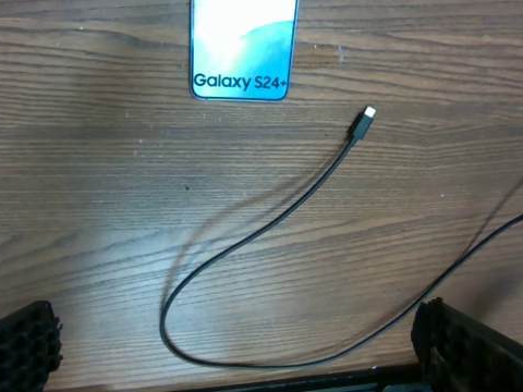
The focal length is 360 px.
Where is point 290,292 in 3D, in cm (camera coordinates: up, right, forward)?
(-9.9, 2.9, 36.6)

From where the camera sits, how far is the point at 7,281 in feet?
0.957

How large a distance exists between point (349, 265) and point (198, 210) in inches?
6.60

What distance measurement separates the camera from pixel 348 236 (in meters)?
0.354

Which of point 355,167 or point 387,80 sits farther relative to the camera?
point 355,167

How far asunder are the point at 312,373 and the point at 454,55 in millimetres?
359

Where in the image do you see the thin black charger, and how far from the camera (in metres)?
[261, 230], 0.328 metres

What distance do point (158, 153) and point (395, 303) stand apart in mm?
304

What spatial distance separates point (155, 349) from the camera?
1.174 feet

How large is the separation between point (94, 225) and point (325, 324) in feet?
0.863

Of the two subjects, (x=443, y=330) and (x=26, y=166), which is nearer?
(x=443, y=330)

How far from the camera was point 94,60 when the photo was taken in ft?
0.796

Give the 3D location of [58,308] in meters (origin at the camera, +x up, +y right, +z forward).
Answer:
(-0.106, -0.190, 0.314)

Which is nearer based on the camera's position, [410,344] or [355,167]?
[355,167]

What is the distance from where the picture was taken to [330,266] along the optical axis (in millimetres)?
365

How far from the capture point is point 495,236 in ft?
1.307

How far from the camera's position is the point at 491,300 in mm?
438

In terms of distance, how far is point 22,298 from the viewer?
11.87 inches
